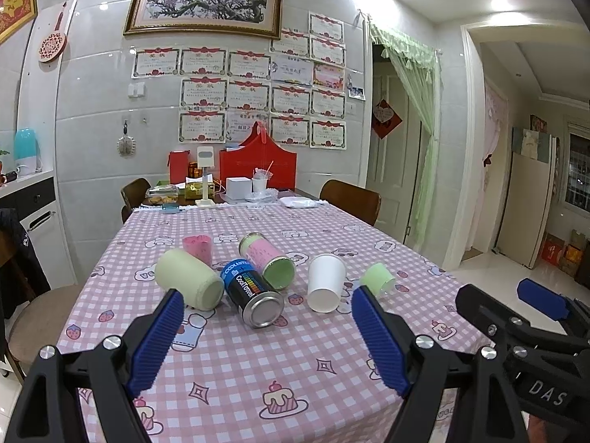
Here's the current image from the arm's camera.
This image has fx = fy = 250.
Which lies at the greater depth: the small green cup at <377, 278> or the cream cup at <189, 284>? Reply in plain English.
The small green cup.
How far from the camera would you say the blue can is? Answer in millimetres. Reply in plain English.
It's 337 millimetres away.
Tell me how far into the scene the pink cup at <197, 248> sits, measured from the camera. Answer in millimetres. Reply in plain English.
Its depth is about 471 millimetres.
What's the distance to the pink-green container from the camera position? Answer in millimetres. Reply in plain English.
That's 434 millimetres.
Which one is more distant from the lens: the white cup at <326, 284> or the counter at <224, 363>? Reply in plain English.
The white cup is the farther one.
